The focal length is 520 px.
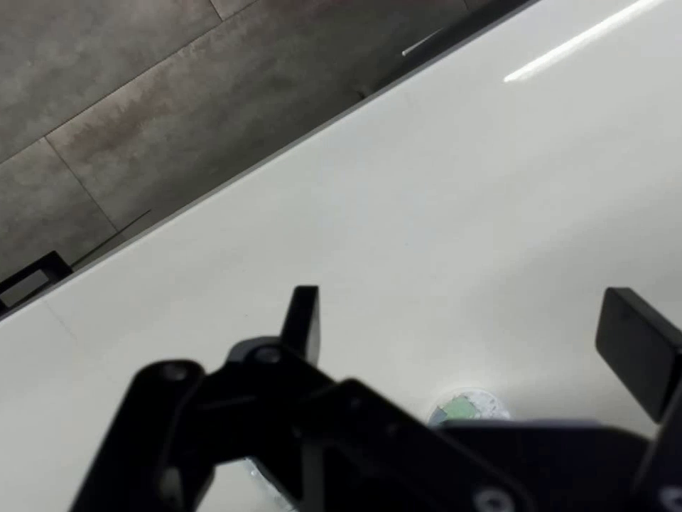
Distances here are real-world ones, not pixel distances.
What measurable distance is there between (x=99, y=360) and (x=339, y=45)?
0.88m

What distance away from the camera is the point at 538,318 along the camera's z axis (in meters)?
0.36

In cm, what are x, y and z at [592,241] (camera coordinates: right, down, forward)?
(16.7, -1.0, 34.0)

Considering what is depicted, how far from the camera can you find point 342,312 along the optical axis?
353 millimetres

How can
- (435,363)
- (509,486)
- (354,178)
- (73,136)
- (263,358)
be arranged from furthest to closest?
(73,136), (435,363), (354,178), (263,358), (509,486)

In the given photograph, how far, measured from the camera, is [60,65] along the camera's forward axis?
1.07m

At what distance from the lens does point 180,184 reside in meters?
1.15

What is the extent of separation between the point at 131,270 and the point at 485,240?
0.23m

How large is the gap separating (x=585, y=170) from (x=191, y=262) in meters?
0.26

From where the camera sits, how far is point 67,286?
0.34 meters

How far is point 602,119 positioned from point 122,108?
3.346 feet

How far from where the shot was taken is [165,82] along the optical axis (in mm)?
1085

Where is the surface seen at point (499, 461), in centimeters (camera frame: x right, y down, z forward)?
(2.5, 3.2, 8.0)

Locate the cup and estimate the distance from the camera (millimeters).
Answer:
(468,405), 375 millimeters

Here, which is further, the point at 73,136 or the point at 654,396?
the point at 73,136

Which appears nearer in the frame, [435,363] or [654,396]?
[654,396]

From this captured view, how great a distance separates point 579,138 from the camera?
0.32 m

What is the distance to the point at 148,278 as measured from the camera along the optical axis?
342 millimetres
